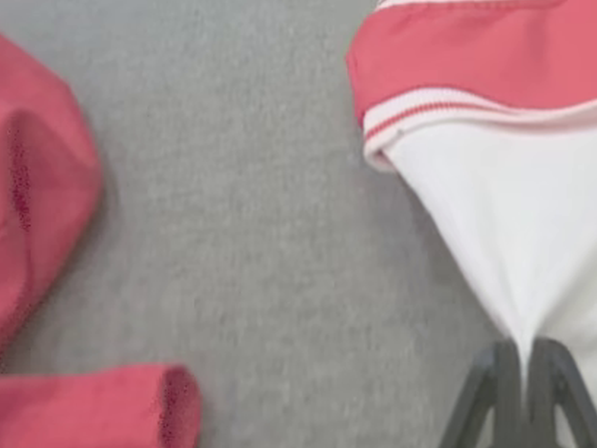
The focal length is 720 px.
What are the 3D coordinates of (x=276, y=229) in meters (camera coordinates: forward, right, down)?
(0.197, -0.005, 0.002)

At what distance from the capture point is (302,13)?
0.281m

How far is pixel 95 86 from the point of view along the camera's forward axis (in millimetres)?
259

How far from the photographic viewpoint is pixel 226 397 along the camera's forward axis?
0.164 meters

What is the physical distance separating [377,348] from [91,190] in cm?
8.6

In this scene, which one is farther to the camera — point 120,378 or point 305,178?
point 305,178

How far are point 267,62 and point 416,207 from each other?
0.090m

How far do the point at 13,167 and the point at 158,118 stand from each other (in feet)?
0.183

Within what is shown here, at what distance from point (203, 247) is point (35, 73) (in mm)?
78

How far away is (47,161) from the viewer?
20.0 centimetres

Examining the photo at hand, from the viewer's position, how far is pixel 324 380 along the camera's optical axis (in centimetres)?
16.2

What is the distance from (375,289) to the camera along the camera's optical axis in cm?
17.7

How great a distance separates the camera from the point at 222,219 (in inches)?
8.00

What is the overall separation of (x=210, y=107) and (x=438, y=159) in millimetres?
110

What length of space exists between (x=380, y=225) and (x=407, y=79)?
0.038m

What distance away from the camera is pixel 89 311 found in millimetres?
188

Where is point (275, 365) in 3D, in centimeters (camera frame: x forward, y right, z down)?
(16.7, -0.5, 3.2)

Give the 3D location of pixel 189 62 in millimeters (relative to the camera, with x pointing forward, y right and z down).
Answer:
(264, -34, -53)

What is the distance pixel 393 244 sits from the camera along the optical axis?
0.610 ft
